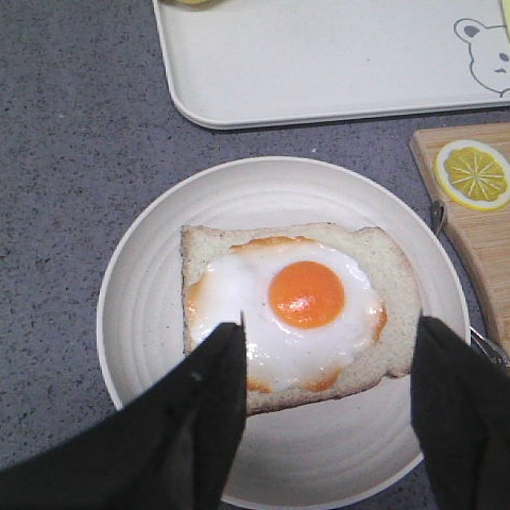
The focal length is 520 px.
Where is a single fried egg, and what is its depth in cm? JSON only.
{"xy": [290, 307], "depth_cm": 27.7}
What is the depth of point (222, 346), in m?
0.102
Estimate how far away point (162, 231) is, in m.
0.300
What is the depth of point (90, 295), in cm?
28.7
